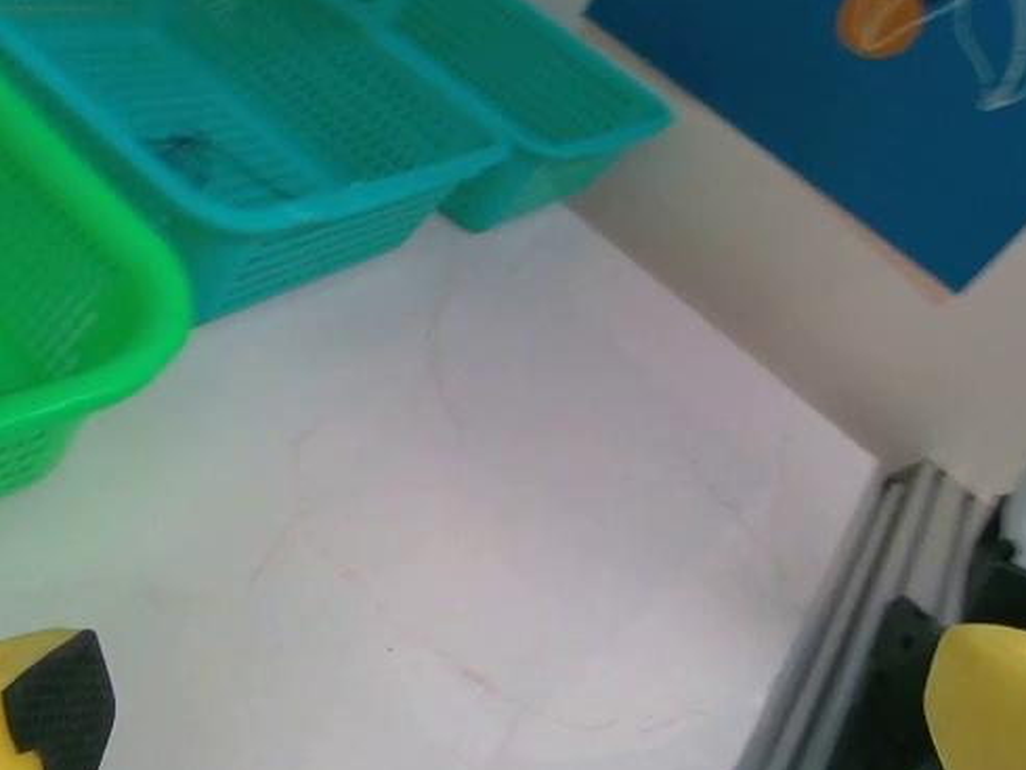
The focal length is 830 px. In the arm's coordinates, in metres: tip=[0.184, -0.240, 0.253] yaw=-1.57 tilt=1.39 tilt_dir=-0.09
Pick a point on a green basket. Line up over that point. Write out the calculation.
Green basket: pixel (5, 305)
Going straight down, the gripper lands: below the image
Offset right in the image ≈ -0.155 m
Offset up in the image ≈ 0.252 m
Image right, in the arm's axes = (cos(yaw), sin(yaw)) = (cos(-1.57), sin(-1.57)) = (0.001, -1.000)
Image up, in the arm's axes = (-sin(yaw), cos(yaw)) = (1.000, 0.001)
Move = offset right · image right + offset up · image up = -0.155 · (0.001, -1.000) + 0.252 · (1.000, 0.001) = (0.252, 0.155) m
Target = tip + move = (0.184, -0.240) + (0.252, 0.155) = (0.436, -0.085) m
Distance to move = √(0.252² + 0.155²) = 0.296 m
Lined up before the move (within 0.02 m)? 0.296 ≥ 0.02, so no
